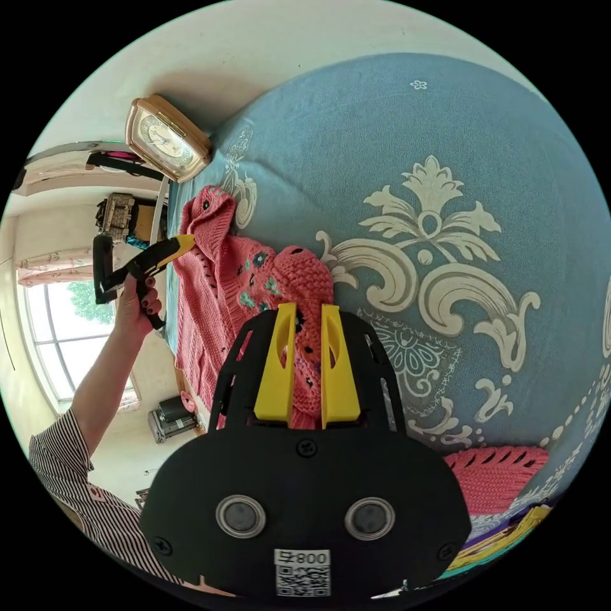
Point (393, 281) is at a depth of 136 mm.
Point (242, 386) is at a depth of 67 mm.
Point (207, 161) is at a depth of 340 mm.
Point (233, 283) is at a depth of 220 mm.
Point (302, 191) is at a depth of 176 mm.
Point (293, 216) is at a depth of 189 mm.
